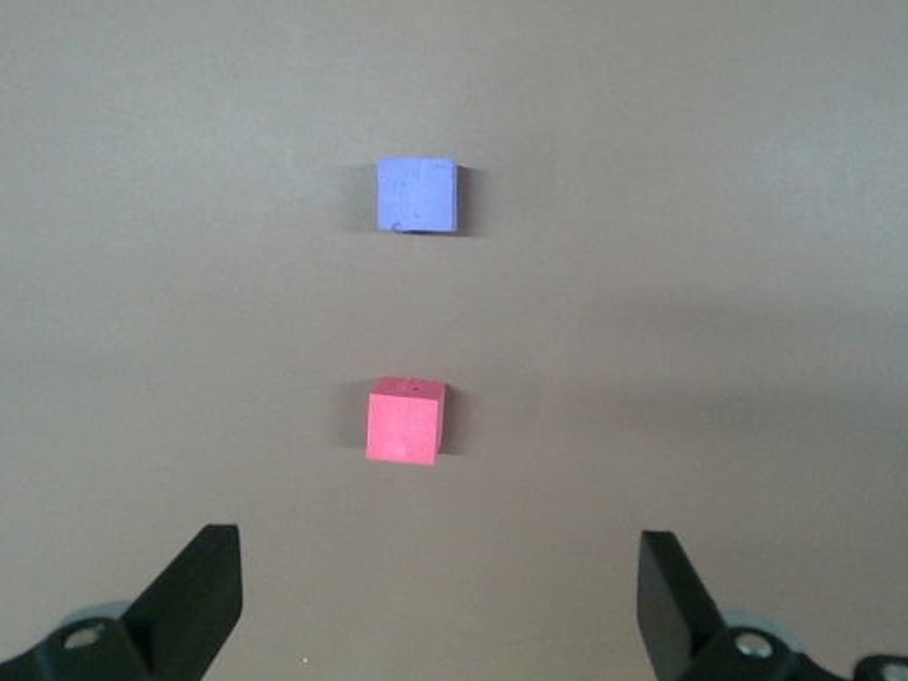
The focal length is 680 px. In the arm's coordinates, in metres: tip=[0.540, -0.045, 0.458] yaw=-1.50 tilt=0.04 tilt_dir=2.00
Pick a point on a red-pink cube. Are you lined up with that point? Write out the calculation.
Red-pink cube: at (405, 406)
Spot straight below the gripper: (492, 329)
Offset right in the picture ≈ -0.074 m
Offset up in the picture ≈ -0.059 m
Picture right, in the arm's axes = (cos(yaw), sin(yaw)) = (cos(-1.50), sin(-1.50)) = (0.071, -0.997)
Picture up, in the arm's axes = (-sin(yaw), cos(yaw)) = (0.997, 0.071)
Move = offset right × picture right + offset up × picture up = -0.074 × (0.071, -0.997) + (-0.059) × (0.997, 0.071) = (-0.064, 0.070) m
Goal = tip + move = (0.540, -0.045) + (-0.064, 0.070) = (0.476, 0.025) m
Length of the move = √((-0.064)² + 0.070²) = 0.095 m
Lined up (within 0.02 m)? 0.095 ≥ 0.02, so no
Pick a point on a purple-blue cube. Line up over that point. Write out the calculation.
Purple-blue cube: at (417, 188)
Spot straight below the gripper: (492, 329)
Offset right in the picture ≈ -0.056 m
Offset up in the picture ≈ 0.125 m
Picture right, in the arm's axes = (cos(yaw), sin(yaw)) = (cos(-1.50), sin(-1.50)) = (0.071, -0.997)
Picture up, in the arm's axes = (-sin(yaw), cos(yaw)) = (0.997, 0.071)
Move = offset right × picture right + offset up × picture up = -0.056 × (0.071, -0.997) + 0.125 × (0.997, 0.071) = (0.121, 0.065) m
Goal = tip + move = (0.540, -0.045) + (0.121, 0.065) = (0.661, 0.020) m
Length of the move = √(0.121² + 0.065²) = 0.137 m
Lined up already (within 0.02 m)? 0.137 ≥ 0.02, so no
